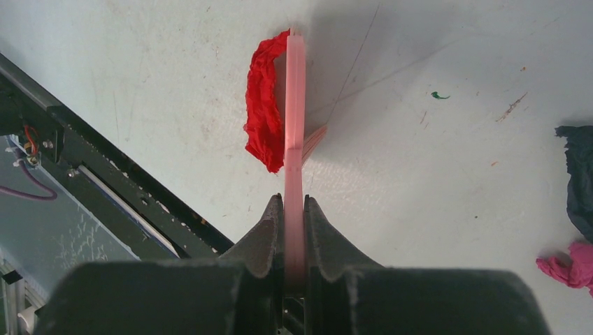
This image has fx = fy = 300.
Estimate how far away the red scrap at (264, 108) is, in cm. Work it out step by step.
Actual span ≈ 10.4 cm
Edges: (262, 162), (268, 40)
Span in pixels = √((268 − 262)² + (162 − 40)²) = 122 px
Depth = focal length × actual span / span in pixels = 300 × 10.4 / 122 = 25.6 cm
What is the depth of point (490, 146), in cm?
21.3
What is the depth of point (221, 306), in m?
0.03
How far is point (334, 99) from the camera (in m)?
0.25
